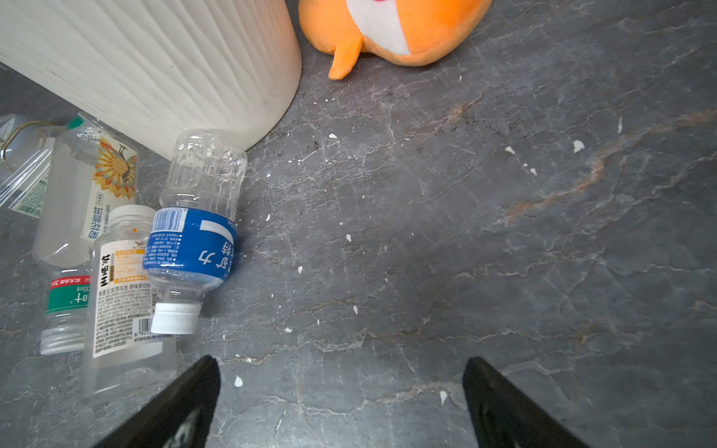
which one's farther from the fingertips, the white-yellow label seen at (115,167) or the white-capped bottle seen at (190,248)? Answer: The white-yellow label
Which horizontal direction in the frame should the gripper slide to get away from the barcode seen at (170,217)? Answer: Right
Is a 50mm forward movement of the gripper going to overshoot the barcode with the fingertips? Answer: No
